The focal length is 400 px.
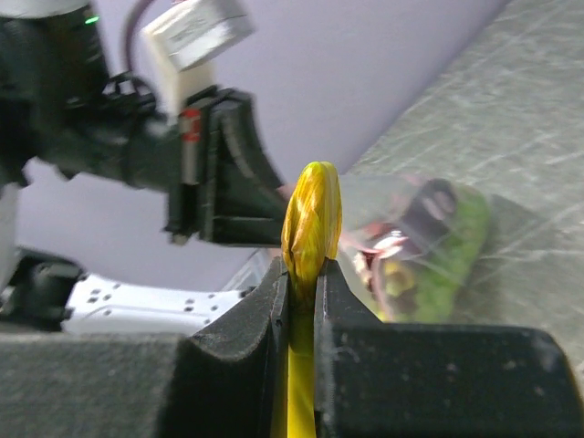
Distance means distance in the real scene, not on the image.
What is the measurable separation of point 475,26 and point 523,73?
0.198 m

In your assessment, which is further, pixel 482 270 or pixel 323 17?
pixel 323 17

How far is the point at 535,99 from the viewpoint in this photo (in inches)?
21.40

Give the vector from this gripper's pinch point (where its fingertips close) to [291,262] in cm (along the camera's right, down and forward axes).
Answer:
(-0.7, -0.5, -2.6)

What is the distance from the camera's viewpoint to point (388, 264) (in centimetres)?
45.8

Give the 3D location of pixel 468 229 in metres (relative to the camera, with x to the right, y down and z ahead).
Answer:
(0.213, 0.013, 0.460)

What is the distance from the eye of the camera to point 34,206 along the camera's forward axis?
25.85 inches

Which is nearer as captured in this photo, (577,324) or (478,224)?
(577,324)

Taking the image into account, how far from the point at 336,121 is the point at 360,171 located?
0.102 meters

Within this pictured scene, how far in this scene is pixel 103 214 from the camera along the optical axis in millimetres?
696

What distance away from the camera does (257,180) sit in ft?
0.892

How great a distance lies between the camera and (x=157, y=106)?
26.6 centimetres

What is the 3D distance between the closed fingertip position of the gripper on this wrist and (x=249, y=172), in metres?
0.132

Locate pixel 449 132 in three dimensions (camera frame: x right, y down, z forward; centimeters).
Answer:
(25.9, -14.2, 62.9)

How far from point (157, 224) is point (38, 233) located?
0.591 ft

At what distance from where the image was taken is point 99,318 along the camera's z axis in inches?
17.76

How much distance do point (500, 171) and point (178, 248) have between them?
1.881 ft

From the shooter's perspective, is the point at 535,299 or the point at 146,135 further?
the point at 535,299

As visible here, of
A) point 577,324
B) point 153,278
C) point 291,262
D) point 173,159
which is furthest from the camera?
point 153,278

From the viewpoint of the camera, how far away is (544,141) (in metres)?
0.498

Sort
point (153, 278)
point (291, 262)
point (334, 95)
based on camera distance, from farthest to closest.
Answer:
point (153, 278) → point (334, 95) → point (291, 262)

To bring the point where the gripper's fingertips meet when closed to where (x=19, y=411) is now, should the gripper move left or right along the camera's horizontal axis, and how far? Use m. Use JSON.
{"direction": "left", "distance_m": 0.028}

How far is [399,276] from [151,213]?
1.526 ft

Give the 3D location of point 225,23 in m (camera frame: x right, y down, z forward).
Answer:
(-0.034, -0.102, 0.209)

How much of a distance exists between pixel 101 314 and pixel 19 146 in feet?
0.768

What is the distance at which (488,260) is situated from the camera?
1.543ft

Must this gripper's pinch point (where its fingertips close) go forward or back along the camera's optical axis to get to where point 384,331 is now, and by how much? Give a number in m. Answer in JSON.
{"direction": "back", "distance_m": 0.116}
